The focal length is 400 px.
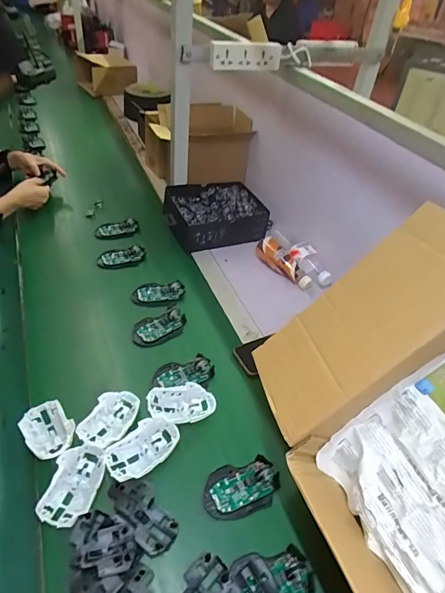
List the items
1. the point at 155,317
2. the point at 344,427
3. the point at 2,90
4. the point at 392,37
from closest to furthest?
the point at 344,427, the point at 155,317, the point at 392,37, the point at 2,90

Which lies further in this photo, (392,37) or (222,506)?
(392,37)

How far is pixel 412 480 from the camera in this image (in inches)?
18.44

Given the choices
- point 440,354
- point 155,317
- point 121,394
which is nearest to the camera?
point 440,354

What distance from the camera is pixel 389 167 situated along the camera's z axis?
119.6 cm

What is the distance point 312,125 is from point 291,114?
7.8 centimetres

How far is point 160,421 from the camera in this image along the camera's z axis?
62.9 centimetres

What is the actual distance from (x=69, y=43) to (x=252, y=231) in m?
1.84

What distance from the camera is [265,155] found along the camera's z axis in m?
1.22

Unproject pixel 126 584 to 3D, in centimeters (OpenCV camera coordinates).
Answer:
(-11.6, 34.9, 48.2)

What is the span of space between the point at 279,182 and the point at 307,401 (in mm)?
927

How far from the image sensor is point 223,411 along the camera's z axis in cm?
71.9

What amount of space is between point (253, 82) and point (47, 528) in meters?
0.98

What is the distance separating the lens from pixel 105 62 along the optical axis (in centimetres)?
180.9

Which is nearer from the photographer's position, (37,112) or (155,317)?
(155,317)

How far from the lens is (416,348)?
449mm

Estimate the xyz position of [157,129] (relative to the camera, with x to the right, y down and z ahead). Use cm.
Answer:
(-19.1, -49.0, 116.7)

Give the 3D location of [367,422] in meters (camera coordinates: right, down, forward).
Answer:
(0.189, 0.165, 0.521)

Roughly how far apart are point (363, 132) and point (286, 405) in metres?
0.93

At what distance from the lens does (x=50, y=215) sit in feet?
3.63

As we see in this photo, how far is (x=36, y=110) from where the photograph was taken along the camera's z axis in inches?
65.55

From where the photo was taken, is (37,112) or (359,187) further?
(37,112)

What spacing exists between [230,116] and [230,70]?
300 millimetres
